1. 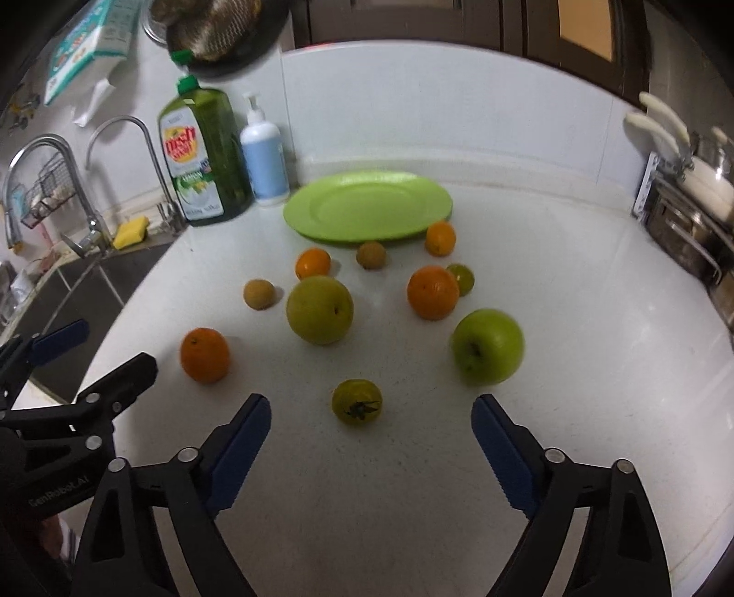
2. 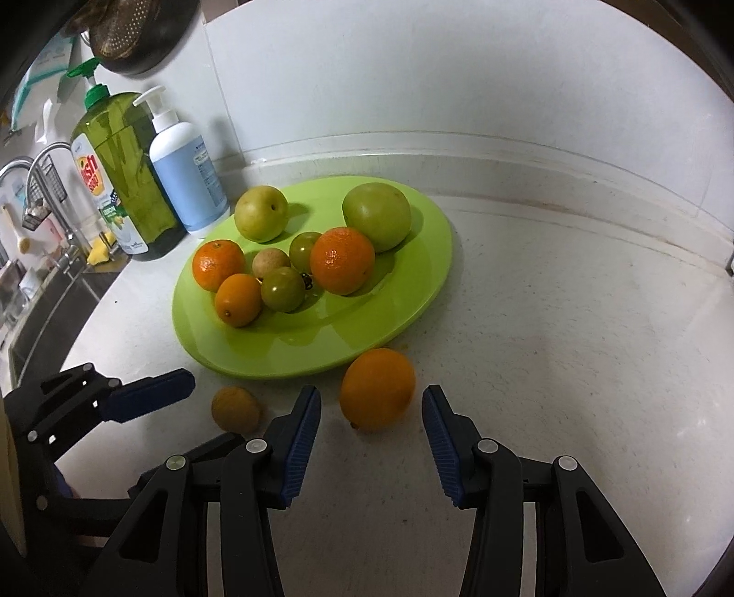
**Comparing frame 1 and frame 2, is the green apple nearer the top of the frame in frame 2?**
Yes.

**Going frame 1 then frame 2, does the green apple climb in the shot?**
Yes.

